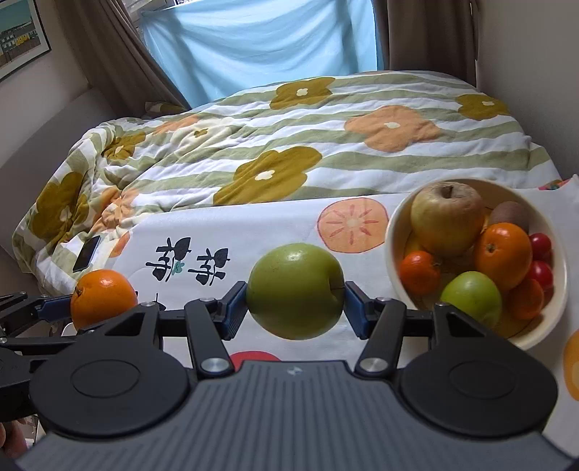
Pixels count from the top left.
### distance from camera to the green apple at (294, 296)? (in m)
Approx. 0.113 metres

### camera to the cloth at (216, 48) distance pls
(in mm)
Approx. 1251 millimetres

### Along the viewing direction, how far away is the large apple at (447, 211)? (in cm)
Approx. 19.8 centimetres

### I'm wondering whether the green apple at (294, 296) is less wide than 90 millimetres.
Yes

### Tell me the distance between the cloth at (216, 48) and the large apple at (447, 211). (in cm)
Approx. 154.0 centimetres

